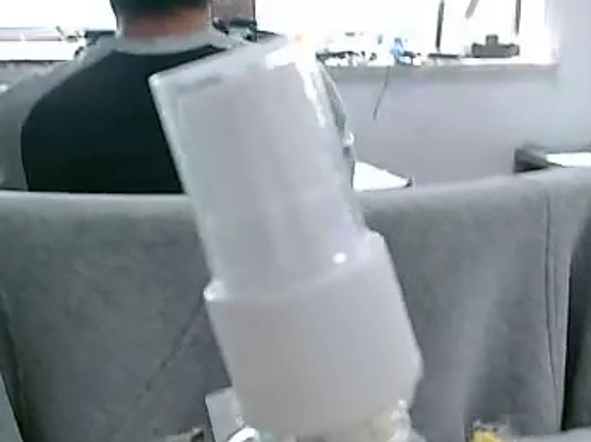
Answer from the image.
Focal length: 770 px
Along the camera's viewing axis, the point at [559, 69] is 8.9 feet out.
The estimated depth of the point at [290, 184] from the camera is 0.3 feet.
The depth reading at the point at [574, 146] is 9.1 feet.
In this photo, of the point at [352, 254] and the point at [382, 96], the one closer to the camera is the point at [352, 254].
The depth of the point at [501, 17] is 8.7 feet.
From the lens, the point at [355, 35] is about 8.4 feet away.
